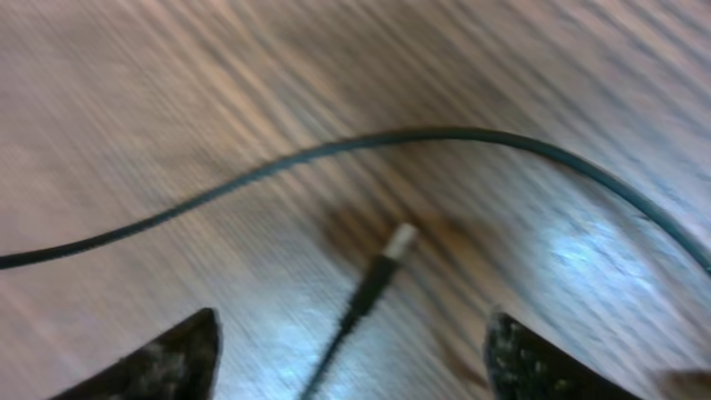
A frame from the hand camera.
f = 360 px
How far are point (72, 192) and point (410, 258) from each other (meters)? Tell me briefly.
The real-world distance between point (72, 192) and point (410, 258) is approximately 0.145 m.
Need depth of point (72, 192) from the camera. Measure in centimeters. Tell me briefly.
The camera sees point (72, 192) at a depth of 15.3 cm.
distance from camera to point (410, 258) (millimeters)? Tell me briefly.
The depth of point (410, 258) is 123 mm.
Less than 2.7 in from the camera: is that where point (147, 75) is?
No
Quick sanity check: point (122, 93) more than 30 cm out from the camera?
No
